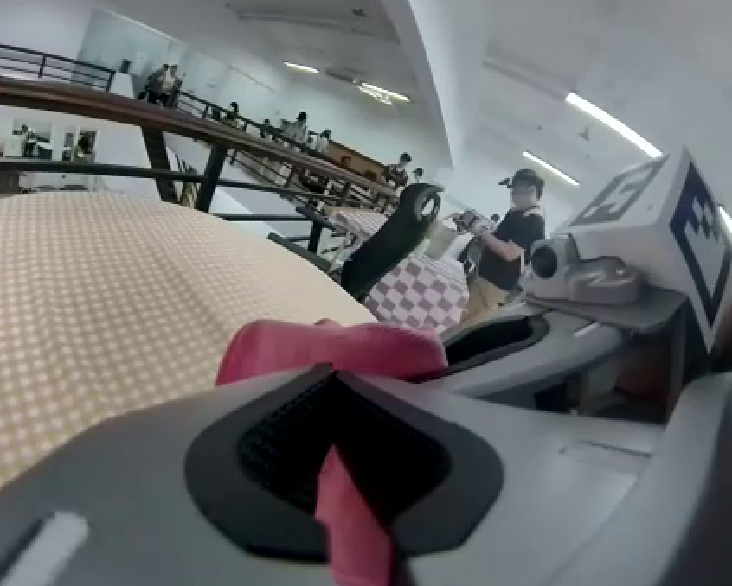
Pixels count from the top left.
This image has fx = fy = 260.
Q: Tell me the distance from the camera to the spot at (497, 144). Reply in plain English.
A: Looks like 5.45 m.
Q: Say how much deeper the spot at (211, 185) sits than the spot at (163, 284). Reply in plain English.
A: Roughly 0.55 m farther from the camera.
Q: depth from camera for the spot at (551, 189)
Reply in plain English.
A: I'd say 5.45 m.
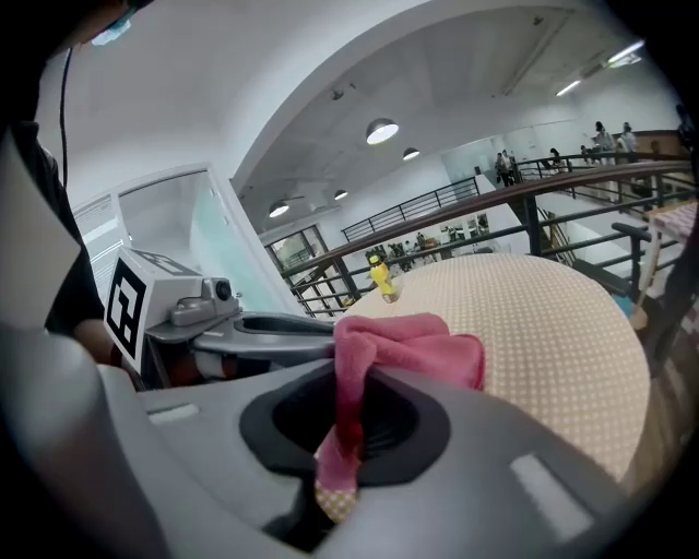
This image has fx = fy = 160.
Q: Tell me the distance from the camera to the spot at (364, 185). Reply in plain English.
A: Looks like 5.92 m.
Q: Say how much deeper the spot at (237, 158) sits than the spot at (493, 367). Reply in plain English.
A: Roughly 0.97 m farther from the camera.
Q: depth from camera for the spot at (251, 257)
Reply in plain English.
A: I'd say 1.50 m.
